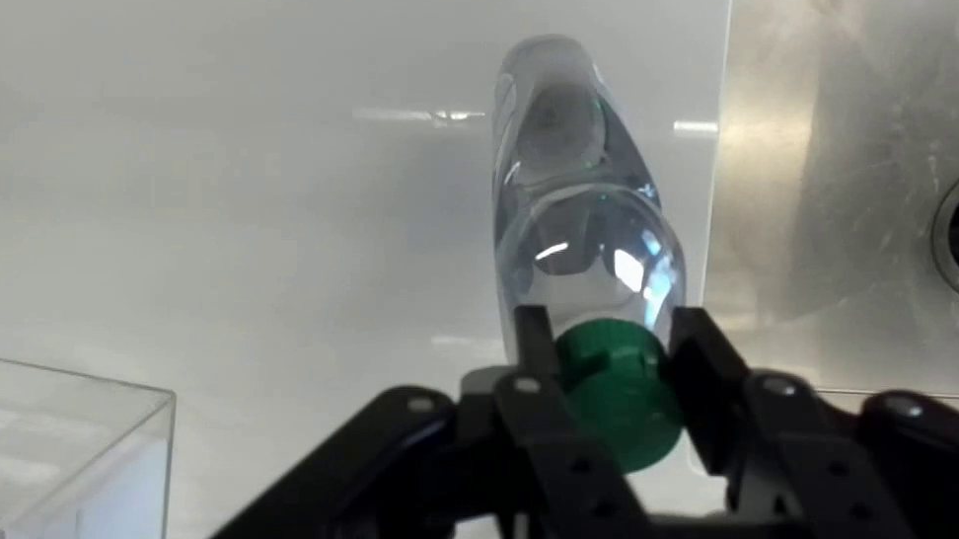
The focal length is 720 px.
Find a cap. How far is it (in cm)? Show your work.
Position in the image: (625, 421)
Opposite edges: (598, 320), (642, 470)
Span in pixels = sqrt((642 - 598)**2 + (470 - 320)**2) = 156 px
Real span ~ 3.5 cm
Depth = focal length * real span / span in pixels = 720 * 3.5 / 156 = 16.2 cm
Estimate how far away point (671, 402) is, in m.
0.159
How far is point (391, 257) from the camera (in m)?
0.425
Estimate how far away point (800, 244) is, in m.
0.583
